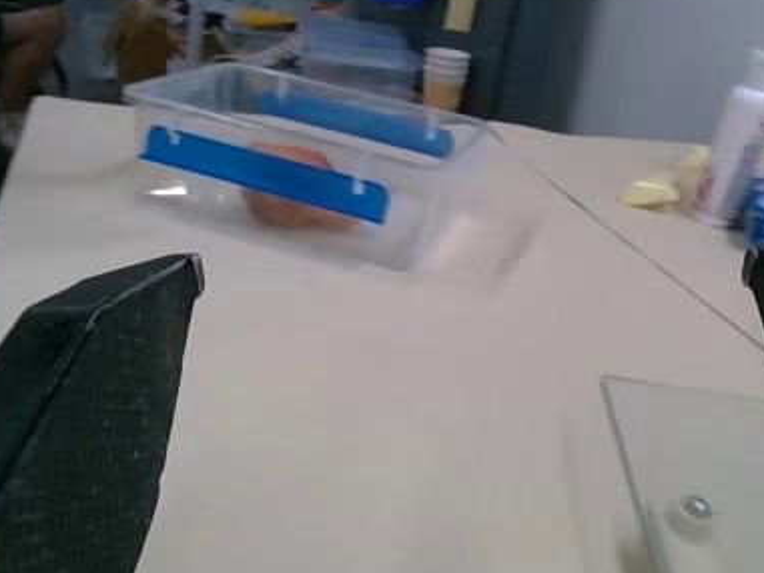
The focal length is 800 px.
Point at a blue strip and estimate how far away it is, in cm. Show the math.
Pixel: (283, 177)
Endpoints: (146, 140), (388, 206)
Size in the image = √((388 - 146)² + (206 - 140)²) = 251 px
True size ≈ 14.2 cm
Distance = focal length · true size / size in the image = 800 · 14.2 / 251 = 45.3 cm
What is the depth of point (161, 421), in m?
0.087
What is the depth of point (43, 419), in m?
0.063
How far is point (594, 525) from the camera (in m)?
0.275
